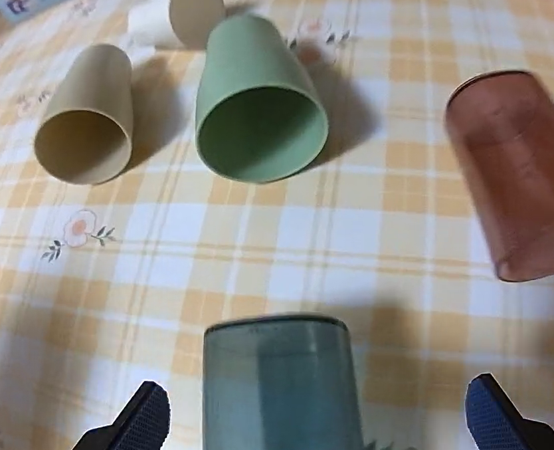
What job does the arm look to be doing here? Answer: Probably picking up or sorting cups
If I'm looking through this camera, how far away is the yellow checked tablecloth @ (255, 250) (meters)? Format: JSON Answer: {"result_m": 0.234}
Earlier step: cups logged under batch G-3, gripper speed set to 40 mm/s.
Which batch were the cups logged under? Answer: G-3
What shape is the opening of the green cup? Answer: Round
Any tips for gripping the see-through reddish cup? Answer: Grip gently around its sides
